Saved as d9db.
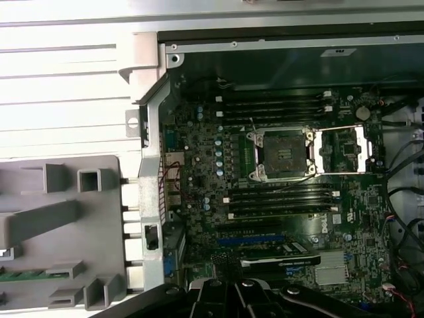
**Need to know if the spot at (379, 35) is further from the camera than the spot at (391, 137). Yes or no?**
No.

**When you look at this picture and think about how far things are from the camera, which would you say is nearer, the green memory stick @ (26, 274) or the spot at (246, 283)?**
The green memory stick @ (26, 274) and the spot at (246, 283) differ in depth, and the closer of them is the spot at (246, 283).

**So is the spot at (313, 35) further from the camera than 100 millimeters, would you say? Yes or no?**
Yes.

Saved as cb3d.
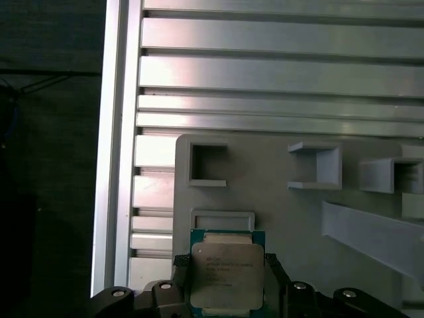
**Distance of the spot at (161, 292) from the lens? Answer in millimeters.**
The spot at (161, 292) lies at roughly 104 millimeters from the camera.

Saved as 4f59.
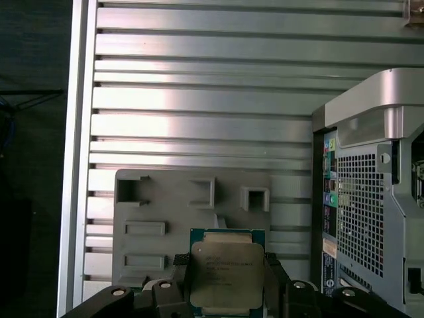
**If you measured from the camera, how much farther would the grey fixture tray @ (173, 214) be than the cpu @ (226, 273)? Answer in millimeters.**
Along the optical axis, the grey fixture tray @ (173, 214) is offset behind the cpu @ (226, 273) by 216 millimeters.

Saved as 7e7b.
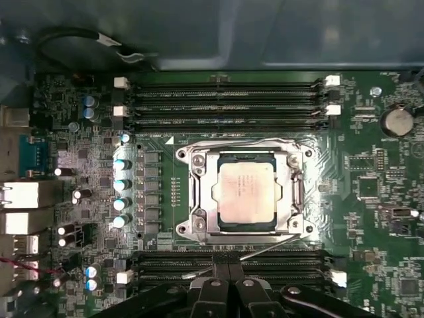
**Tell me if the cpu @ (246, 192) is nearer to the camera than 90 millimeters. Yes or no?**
No.

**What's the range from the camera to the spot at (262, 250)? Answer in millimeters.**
The spot at (262, 250) appears at a camera distance of 192 millimeters.

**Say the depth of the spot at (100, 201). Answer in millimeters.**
The range from the camera to the spot at (100, 201) is 195 millimeters.

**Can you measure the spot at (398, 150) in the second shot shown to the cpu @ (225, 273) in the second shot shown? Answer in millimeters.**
The distance from the spot at (398, 150) in the second shot shown to the cpu @ (225, 273) in the second shot shown is 216 millimeters.

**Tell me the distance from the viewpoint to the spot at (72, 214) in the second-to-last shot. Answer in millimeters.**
The spot at (72, 214) in the second-to-last shot lies at roughly 377 millimeters from the camera.

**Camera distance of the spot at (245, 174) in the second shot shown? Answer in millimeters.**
The picture puts the spot at (245, 174) in the second shot shown at a depth of 250 millimeters.

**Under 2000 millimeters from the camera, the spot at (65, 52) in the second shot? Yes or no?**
Yes.

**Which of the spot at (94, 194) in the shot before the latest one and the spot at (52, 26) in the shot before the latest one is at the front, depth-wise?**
Looking at the spot at (94, 194) in the shot before the latest one and the spot at (52, 26) in the shot before the latest one, what sits nearer the lens is the spot at (94, 194) in the shot before the latest one.

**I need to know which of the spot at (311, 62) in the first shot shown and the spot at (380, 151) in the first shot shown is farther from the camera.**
Checking the spot at (311, 62) in the first shot shown against the spot at (380, 151) in the first shot shown, the farther from the camera turns out to be the spot at (380, 151) in the first shot shown.

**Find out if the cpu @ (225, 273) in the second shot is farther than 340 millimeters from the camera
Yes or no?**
No.

